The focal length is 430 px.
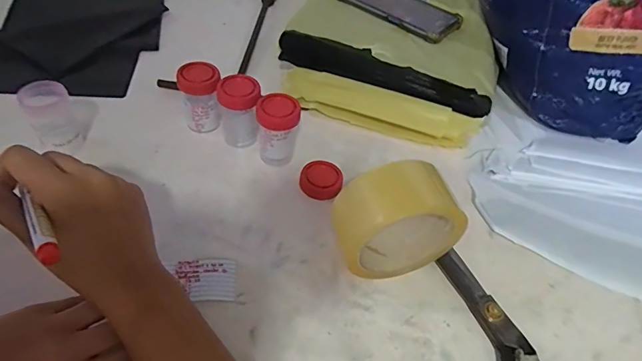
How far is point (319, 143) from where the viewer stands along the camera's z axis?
48.8 centimetres

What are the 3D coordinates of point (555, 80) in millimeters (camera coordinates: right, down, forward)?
(272, -116, 495)

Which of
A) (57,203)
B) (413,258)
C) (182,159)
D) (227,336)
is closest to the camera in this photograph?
(57,203)

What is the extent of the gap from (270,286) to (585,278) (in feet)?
0.980

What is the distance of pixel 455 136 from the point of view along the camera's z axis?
0.493 m

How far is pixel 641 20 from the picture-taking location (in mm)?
461

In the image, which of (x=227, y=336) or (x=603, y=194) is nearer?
(x=227, y=336)

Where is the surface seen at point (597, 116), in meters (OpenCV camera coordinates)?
(0.326, -0.076, 0.503)

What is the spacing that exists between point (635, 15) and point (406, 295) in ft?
1.281

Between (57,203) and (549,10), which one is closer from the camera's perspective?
(57,203)

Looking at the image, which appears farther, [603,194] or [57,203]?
[603,194]

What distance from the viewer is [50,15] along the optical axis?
0.527 metres

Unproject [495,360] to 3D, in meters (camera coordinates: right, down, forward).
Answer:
(0.137, 0.141, 0.334)

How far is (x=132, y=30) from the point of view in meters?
0.571

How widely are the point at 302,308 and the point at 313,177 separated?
0.453 feet

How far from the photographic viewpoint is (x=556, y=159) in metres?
0.496

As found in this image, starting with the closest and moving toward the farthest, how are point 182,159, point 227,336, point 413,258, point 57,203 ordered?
1. point 57,203
2. point 227,336
3. point 413,258
4. point 182,159

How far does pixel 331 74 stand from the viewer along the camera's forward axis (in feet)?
1.677

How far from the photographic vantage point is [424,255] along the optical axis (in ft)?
1.208

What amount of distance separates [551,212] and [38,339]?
46.3 cm

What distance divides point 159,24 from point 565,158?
0.559 meters

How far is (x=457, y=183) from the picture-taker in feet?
1.496

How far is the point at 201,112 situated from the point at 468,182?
0.296 metres
